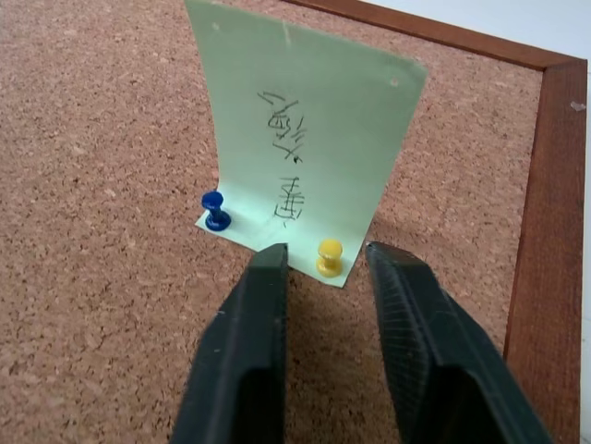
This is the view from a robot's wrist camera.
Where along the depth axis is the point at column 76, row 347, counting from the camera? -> 9.2 centimeters.
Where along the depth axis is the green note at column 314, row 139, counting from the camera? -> 8.8 centimeters.
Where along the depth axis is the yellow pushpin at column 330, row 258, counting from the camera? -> 9.9 centimeters.
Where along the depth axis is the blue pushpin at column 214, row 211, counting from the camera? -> 10.8 centimeters.
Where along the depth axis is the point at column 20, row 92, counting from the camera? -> 14.8 centimeters.
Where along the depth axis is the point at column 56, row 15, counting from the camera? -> 18.3 centimeters.
